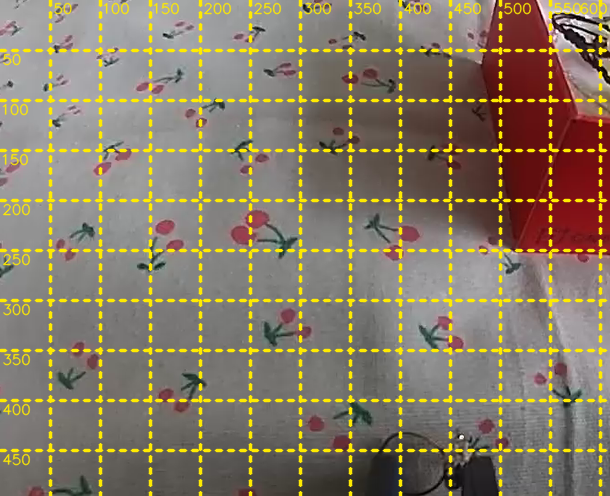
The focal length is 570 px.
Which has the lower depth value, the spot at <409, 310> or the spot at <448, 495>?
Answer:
spot at <448, 495>
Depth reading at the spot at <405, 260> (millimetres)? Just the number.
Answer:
152
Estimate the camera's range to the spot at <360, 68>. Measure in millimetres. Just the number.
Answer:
200
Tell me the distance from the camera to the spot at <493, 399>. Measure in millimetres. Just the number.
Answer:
129
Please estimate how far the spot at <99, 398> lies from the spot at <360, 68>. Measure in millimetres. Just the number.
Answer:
140
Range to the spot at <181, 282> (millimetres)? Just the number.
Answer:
153
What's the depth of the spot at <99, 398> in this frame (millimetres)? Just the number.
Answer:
137
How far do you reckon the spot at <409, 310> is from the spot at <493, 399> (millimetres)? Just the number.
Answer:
32
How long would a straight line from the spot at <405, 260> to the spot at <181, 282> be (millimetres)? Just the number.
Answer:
61
